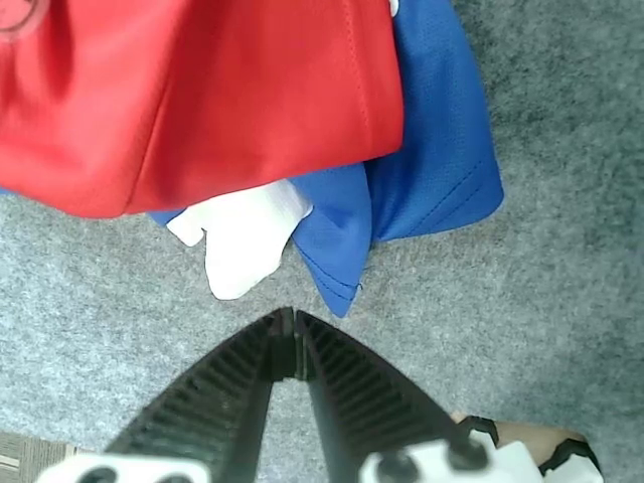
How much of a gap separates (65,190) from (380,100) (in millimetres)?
101

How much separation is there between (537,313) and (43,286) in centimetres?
25.9

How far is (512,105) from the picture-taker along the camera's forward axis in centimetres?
20.3

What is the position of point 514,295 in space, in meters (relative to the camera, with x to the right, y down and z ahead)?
(0.096, 0.026, 0.225)

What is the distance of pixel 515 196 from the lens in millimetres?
213

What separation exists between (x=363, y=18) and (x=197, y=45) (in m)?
0.061

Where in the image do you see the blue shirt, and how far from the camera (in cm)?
(423, 171), 18.0 cm

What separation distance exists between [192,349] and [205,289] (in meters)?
0.037

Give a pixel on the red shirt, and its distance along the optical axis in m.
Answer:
[202,91], 0.124 m

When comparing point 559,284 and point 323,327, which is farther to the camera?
point 559,284

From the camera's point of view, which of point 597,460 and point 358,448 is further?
point 597,460

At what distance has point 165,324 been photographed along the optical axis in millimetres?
247

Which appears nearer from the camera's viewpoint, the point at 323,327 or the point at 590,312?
the point at 323,327

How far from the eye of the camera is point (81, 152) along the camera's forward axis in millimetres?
110

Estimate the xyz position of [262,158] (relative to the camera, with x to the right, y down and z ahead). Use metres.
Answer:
(-0.018, -0.027, 0.143)

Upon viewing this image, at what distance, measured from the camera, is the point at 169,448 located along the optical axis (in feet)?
0.264

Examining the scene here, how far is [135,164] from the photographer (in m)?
0.110

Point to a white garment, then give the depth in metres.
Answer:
[247,236], 0.187 metres

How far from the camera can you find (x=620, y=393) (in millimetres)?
236

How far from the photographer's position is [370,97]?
15.4 cm
